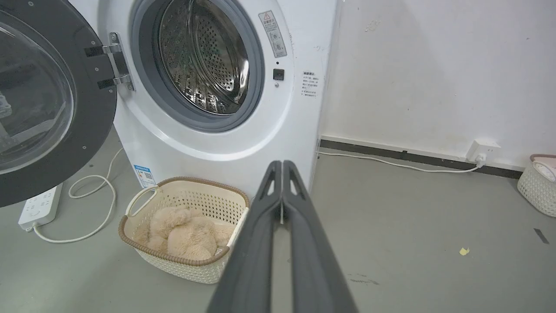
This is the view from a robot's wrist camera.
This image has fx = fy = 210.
how far is it the surface at 158,274 to the surface at 394,258
Roughly is fine.

Just about 664 mm.

How far does the camera sit from the surface at 177,92? Roughly is fine.

Depth: 619 mm.

From the surface at 176,237, how far is the surface at 177,92? Roughly is fine.

It comes to 399 mm.

